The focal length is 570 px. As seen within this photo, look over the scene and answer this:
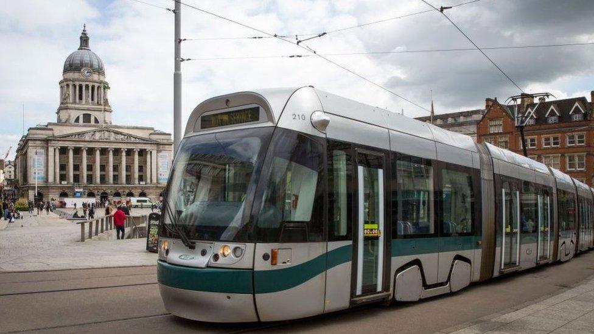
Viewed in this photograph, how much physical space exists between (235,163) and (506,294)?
719 centimetres

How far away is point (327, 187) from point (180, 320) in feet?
8.99

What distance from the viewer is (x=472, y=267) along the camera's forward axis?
1152cm

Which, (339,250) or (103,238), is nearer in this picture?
(339,250)

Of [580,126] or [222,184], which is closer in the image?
[222,184]

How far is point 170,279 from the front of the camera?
719 cm

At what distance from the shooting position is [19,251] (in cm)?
1870

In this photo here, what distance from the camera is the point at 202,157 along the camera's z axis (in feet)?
25.3

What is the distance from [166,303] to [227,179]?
5.90 feet

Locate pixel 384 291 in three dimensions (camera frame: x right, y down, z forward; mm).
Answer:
(1336, 1886, 8602)

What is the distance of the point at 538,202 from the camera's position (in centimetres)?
1563

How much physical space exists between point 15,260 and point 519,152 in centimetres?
7457

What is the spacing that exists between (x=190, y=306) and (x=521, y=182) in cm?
1047

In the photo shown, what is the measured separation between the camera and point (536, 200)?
15516mm

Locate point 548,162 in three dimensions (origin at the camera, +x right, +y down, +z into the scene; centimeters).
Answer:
(3435, -58, 7731)

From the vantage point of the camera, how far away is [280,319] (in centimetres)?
697

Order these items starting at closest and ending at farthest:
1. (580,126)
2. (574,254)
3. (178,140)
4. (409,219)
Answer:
(409,219) → (178,140) → (574,254) → (580,126)

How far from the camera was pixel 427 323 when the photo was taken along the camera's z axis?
27.0ft

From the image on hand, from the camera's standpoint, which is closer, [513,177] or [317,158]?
[317,158]

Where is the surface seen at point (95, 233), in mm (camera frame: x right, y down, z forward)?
(-9129, 3002, 25625)

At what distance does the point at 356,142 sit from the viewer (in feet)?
27.3

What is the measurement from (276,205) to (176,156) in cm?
201

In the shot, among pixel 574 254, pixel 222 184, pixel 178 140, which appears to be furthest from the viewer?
pixel 574 254
